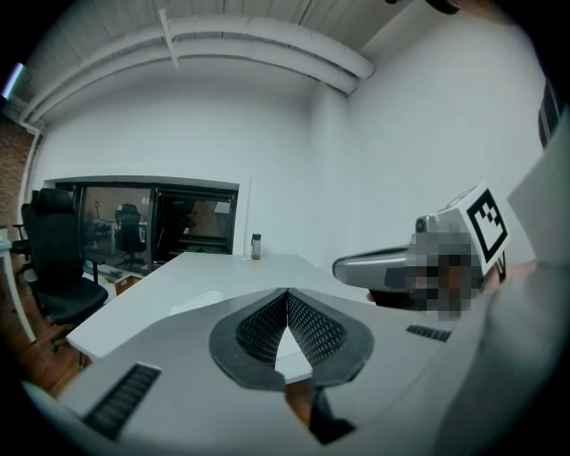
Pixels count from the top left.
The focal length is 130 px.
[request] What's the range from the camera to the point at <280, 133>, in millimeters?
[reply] approximately 1157mm
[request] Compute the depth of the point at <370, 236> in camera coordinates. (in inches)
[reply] approximately 31in
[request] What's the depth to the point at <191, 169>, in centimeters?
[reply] approximately 92cm
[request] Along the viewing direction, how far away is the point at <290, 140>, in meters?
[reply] approximately 1.19m
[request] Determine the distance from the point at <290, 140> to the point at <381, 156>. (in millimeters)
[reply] approximately 848mm
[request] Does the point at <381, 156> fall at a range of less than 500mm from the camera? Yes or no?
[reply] no
